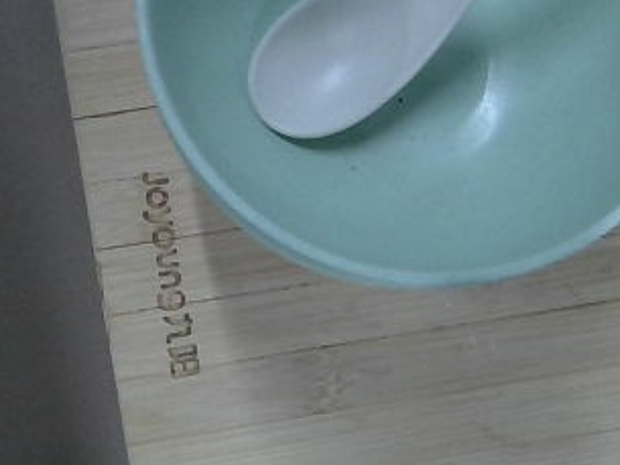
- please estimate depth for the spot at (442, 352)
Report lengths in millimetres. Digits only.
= 324
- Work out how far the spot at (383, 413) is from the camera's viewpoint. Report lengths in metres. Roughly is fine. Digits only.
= 0.32
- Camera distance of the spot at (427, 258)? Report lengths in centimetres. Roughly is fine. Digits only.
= 22
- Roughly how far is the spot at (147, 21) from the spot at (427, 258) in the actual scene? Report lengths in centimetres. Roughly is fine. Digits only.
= 8
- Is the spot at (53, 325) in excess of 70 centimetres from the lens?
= no
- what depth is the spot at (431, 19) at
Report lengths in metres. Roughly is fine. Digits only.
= 0.25
